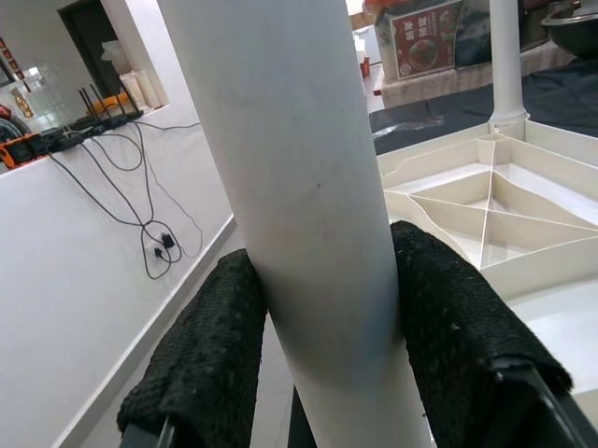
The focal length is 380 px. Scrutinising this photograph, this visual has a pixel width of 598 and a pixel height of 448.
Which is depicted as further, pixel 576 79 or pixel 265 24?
pixel 576 79

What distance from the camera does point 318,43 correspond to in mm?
64

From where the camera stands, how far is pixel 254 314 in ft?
0.256

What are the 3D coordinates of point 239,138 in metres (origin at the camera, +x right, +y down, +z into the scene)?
(-0.011, -0.016, 0.070)

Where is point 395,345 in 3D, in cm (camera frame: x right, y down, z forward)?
(2.1, 2.7, 8.5)

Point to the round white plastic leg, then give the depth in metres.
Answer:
[299,187], 0.069 metres

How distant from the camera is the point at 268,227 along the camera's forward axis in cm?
7.5

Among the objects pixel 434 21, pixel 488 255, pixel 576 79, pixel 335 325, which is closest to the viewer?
pixel 335 325

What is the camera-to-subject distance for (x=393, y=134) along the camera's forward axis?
2.436 ft

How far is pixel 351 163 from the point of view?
7.0cm

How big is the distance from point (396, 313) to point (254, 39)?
0.200ft

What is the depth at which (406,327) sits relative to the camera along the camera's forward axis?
0.265 feet

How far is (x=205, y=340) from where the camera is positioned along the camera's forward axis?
62 mm

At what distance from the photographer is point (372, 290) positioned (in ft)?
0.256

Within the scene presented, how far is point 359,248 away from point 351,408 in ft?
0.144

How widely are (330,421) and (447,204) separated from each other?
308 millimetres

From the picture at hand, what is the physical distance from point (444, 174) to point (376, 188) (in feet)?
1.602

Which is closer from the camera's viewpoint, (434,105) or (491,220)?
(491,220)
